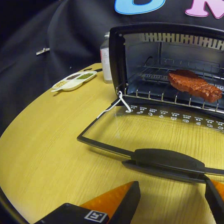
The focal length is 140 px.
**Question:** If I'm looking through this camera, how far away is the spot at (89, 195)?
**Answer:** The distance between the lens and the spot at (89, 195) is 13.9 centimeters.

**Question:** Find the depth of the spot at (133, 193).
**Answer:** The spot at (133, 193) sits 10.9 centimeters from the camera.

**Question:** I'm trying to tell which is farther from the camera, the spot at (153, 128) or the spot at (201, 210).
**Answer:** Between the spot at (153, 128) and the spot at (201, 210), the more distant from the lens is the spot at (153, 128).

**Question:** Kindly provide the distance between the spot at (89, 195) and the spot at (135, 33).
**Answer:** The segment joining the spot at (89, 195) and the spot at (135, 33) has a length of 27.6 centimeters.

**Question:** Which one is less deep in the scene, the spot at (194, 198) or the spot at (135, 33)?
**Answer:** Of the spot at (194, 198) and the spot at (135, 33), the lower depth value goes to the spot at (194, 198).

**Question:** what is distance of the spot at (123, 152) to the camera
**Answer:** The distance from the camera to the spot at (123, 152) is 16.1 centimeters.

